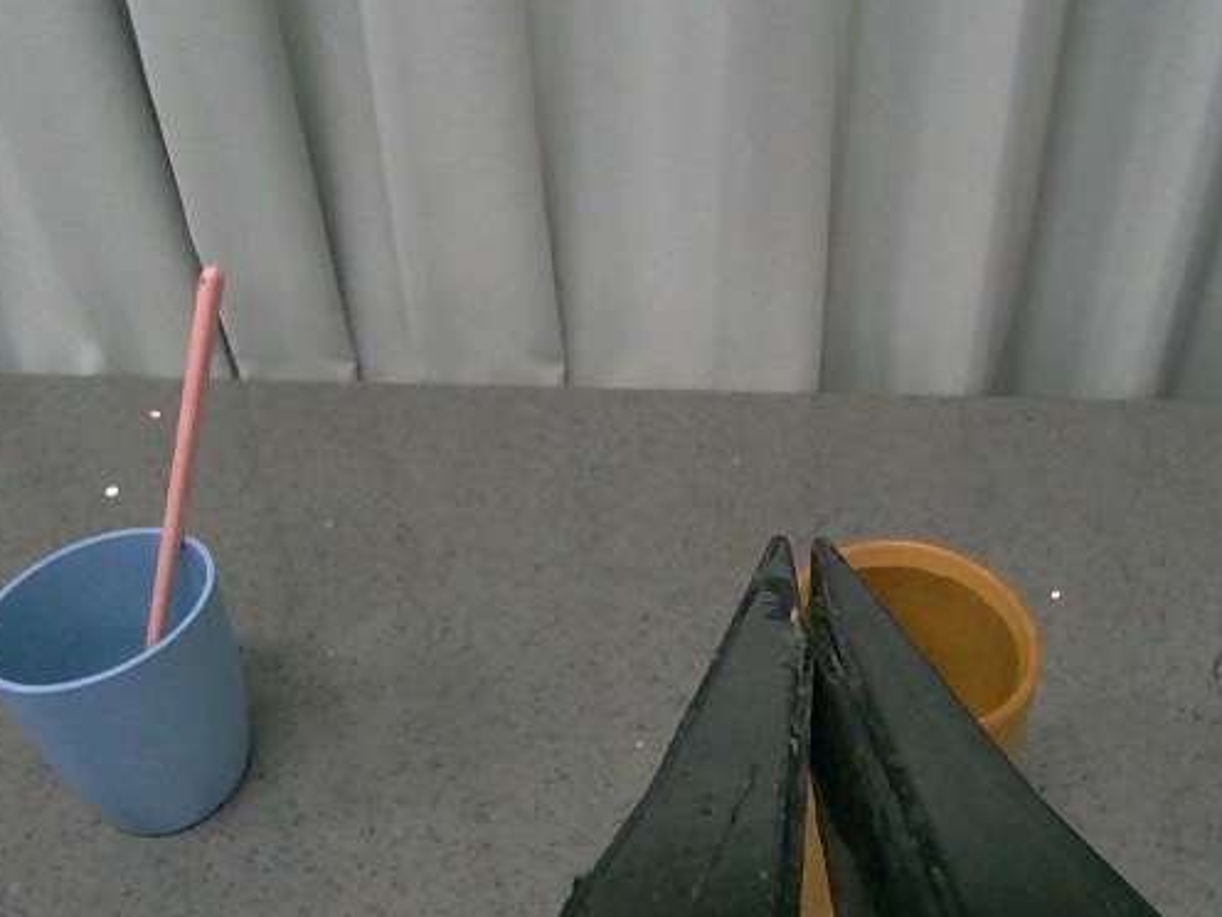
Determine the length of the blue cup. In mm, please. 116mm
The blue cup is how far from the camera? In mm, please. 342mm
